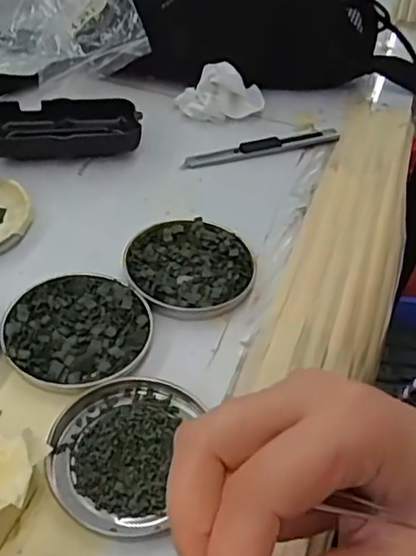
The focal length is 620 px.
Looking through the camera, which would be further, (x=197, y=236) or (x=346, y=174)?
(x=346, y=174)

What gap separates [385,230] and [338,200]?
0.131ft

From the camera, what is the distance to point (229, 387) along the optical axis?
1.070 feet

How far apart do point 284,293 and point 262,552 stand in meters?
0.22

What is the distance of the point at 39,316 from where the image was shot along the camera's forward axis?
34.0 centimetres

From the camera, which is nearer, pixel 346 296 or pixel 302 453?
pixel 302 453

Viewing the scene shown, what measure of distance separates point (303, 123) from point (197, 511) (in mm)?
410

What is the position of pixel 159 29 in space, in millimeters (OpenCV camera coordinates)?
(-40, -206, 516)

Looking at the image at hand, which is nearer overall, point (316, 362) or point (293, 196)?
point (316, 362)

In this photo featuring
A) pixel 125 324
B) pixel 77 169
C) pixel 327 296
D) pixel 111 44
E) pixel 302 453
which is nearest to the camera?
pixel 302 453

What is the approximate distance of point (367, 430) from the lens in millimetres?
182

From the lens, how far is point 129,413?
0.30m

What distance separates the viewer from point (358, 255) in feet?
1.33

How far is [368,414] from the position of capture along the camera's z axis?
0.18 m

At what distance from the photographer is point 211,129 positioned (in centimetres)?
50.8

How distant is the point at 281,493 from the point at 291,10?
463 mm

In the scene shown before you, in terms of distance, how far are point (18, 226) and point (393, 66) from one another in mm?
369

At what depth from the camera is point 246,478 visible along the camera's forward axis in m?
0.17

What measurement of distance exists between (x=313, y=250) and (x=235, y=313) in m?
0.08

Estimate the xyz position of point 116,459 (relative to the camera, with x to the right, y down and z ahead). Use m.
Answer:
(-0.043, 0.084, 0.286)

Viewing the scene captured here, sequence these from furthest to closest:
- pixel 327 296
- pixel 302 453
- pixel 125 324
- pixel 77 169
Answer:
pixel 77 169
pixel 327 296
pixel 125 324
pixel 302 453

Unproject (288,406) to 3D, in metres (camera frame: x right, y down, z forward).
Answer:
(0.025, 0.040, 0.191)

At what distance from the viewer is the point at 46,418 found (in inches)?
12.06
